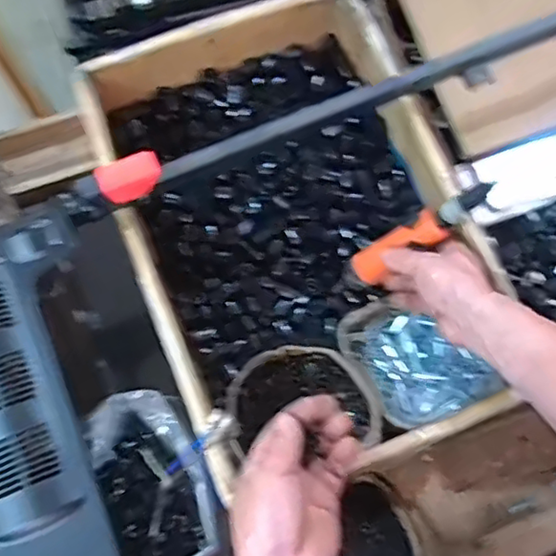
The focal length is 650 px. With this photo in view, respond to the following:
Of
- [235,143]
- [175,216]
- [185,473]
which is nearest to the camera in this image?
[185,473]

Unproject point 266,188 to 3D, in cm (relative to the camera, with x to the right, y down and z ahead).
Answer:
(-1.6, -11.1, 81.3)

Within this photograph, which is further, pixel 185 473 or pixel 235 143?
pixel 235 143

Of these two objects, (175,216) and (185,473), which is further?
(175,216)

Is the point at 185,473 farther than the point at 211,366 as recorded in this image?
No

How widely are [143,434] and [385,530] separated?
0.308 meters

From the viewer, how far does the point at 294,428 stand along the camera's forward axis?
0.554 m

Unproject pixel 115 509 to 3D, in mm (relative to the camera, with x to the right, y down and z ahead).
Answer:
(-157, 222, 614)

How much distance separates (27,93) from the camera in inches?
55.09

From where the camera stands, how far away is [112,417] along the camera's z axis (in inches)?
24.76

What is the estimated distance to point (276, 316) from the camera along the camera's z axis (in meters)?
0.787

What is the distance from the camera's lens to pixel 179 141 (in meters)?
0.826

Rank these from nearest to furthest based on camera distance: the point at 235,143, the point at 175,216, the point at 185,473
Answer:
the point at 185,473
the point at 235,143
the point at 175,216

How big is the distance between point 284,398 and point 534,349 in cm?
36.7

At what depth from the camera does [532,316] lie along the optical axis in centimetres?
57.2

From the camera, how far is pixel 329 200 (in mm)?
810

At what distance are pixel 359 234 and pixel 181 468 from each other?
0.357m

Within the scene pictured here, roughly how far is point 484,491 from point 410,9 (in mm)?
660

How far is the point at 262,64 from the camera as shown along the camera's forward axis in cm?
83.6

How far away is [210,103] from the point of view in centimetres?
81.7

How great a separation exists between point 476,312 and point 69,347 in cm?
55.9

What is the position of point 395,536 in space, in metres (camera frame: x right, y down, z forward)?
(0.134, 0.296, 0.737)

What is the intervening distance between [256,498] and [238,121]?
0.492 m
